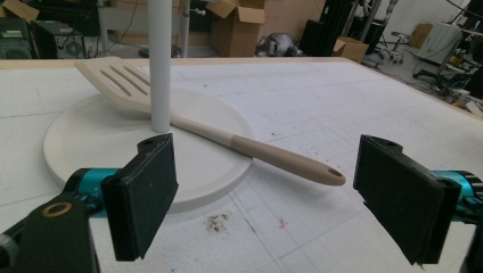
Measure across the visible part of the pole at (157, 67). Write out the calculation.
Physical size ≈ 1.8 cm
Edge pixels: (149, 67), (170, 67)
Size in the image = 170 - 149 = 21 px
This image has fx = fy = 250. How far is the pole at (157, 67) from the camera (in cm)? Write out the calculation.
Distance = focal length · physical size / size in the image = 250 · 1.8 / 21 = 21.4 cm
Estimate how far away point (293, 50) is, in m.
2.64
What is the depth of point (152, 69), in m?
0.23
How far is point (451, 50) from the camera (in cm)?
385.5
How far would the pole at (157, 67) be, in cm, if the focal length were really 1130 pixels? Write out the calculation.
Distance = focal length · physical size / size in the image = 1130 · 1.8 / 21 = 96.9 cm
